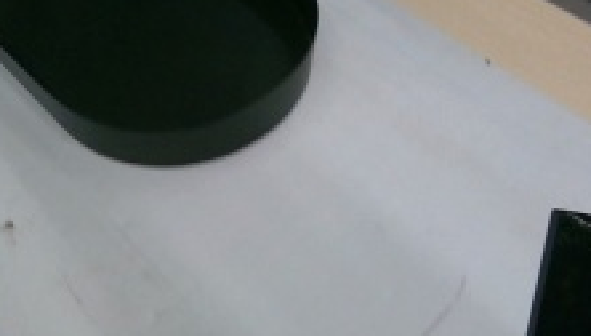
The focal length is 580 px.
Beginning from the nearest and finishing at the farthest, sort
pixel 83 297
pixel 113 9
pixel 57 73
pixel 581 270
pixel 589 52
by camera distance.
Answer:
pixel 581 270
pixel 83 297
pixel 57 73
pixel 113 9
pixel 589 52

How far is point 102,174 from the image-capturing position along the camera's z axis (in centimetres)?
27.8

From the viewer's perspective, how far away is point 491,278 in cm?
26.2

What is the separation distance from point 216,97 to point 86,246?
0.104m

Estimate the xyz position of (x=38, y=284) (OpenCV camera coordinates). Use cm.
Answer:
(-11.5, 5.2, 24.3)

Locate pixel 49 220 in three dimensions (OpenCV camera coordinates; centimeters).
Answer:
(-11.8, 2.4, 26.2)

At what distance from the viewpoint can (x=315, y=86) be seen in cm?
31.7

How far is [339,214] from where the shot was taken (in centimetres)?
27.4

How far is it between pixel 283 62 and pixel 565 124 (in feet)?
0.467

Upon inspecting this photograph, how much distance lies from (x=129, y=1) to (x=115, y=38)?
0.031 m

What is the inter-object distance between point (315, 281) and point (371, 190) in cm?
5.4

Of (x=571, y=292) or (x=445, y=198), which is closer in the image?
(x=571, y=292)

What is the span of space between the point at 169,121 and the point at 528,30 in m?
0.223

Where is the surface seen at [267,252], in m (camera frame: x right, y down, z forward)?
(-0.013, 0.038, 0.261)

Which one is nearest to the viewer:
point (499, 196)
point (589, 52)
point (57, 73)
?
point (499, 196)

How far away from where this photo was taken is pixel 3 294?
239 millimetres

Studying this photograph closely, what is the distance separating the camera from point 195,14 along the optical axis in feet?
1.115

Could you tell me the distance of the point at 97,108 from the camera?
29.9 centimetres

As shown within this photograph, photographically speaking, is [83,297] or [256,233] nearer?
[83,297]

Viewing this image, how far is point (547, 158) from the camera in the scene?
30.0 cm

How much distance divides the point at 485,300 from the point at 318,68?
14.6 centimetres

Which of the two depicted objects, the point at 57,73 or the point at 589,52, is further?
the point at 589,52

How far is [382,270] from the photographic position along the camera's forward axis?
0.260 meters
